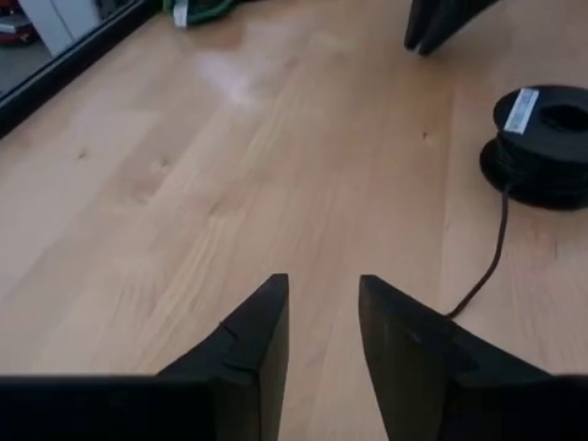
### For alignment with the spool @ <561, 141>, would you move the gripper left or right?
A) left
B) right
B

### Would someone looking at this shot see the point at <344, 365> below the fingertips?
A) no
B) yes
B

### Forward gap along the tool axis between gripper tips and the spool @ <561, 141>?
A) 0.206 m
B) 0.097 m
B

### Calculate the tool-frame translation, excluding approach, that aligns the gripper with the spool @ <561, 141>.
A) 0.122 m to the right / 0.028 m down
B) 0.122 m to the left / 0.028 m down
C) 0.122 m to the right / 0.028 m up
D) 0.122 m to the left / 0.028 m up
C

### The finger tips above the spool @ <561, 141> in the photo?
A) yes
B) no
B

